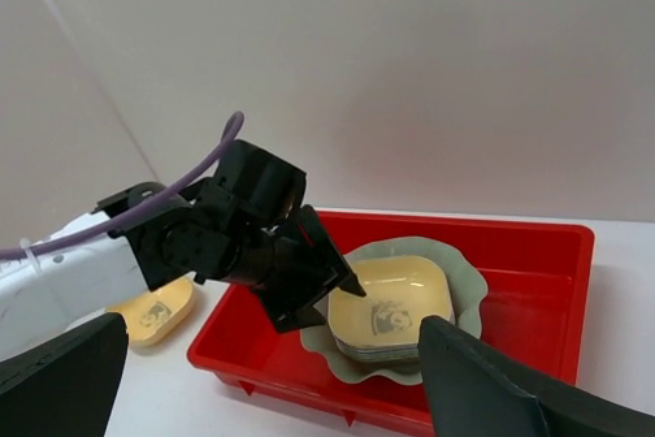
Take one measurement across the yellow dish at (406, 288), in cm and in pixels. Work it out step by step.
Actual span ≈ 14.7 cm
Edge pixels: (329, 306), (450, 297)
Span in pixels = sqrt((450 - 329)^2 + (306 - 297)^2) = 121 px
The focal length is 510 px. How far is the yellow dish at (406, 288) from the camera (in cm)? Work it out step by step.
Depth = focal length * actual span / span in pixels = 510 * 14.7 / 121 = 62.0 cm
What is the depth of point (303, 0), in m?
0.638
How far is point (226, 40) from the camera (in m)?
0.733
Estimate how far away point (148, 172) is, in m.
1.041
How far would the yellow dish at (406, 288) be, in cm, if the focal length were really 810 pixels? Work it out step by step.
Depth = focal length * actual span / span in pixels = 810 * 14.7 / 121 = 98.4 cm
